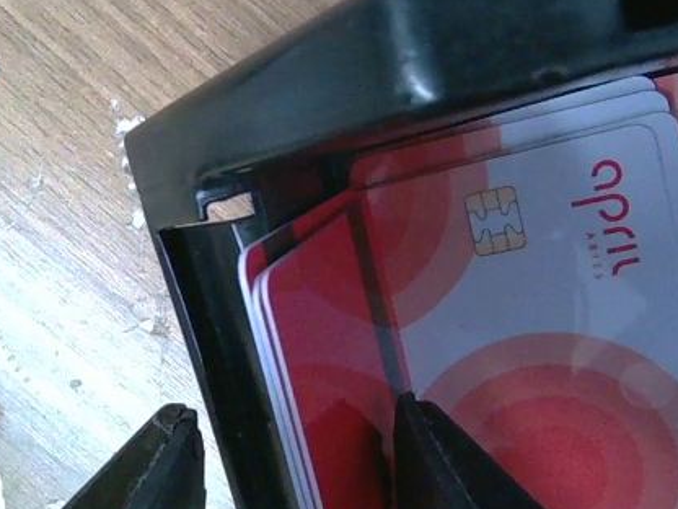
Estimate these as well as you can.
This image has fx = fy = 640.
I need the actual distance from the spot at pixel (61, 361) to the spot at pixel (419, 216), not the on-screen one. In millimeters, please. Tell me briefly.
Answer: roughly 82 mm
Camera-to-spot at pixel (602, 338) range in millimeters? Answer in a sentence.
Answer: It's about 108 mm away.
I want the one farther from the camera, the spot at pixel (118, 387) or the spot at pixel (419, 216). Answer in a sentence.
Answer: The spot at pixel (118, 387) is more distant.
